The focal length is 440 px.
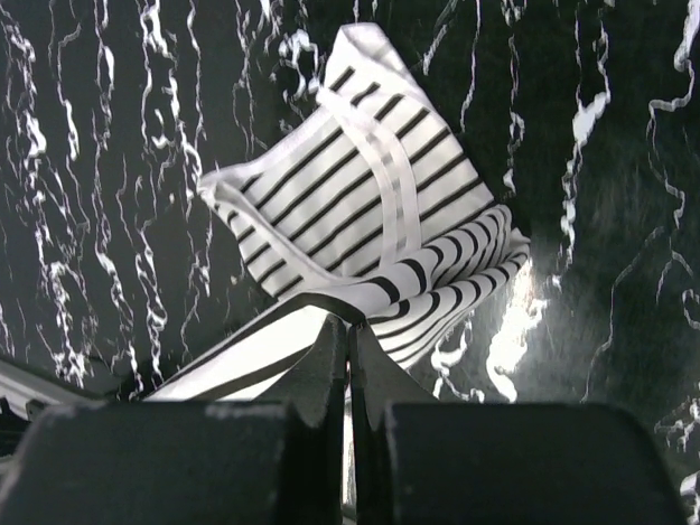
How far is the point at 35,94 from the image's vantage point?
415 mm

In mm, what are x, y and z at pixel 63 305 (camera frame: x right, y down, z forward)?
(-324, 48, 493)

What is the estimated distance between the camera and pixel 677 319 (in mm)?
257

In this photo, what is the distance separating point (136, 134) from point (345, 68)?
0.21m

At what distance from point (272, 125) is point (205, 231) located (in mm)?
114

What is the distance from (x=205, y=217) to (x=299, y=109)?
5.07 inches

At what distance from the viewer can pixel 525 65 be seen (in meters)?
0.25

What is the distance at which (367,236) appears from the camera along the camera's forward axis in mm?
316

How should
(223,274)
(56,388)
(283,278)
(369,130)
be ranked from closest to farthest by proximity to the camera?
(369,130)
(283,278)
(223,274)
(56,388)

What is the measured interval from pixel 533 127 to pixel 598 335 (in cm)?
13.8

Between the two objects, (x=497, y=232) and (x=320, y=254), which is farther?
(x=320, y=254)

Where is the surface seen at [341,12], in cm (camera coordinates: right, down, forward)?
(-0.6, -16.2, 28.5)

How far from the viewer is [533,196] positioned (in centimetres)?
27.0

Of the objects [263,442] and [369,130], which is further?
[369,130]

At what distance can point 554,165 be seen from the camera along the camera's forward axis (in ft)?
0.85

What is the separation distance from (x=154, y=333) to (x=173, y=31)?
27.9cm

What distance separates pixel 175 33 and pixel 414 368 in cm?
31.8

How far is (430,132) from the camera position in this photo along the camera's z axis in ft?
0.91

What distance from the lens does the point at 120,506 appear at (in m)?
0.03

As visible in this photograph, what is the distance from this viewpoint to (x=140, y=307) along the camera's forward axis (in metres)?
0.44

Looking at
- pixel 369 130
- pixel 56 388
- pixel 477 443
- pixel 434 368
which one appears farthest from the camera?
pixel 56 388

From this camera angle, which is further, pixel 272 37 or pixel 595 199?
pixel 272 37

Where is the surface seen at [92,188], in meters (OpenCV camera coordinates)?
(-0.248, -0.071, 0.421)
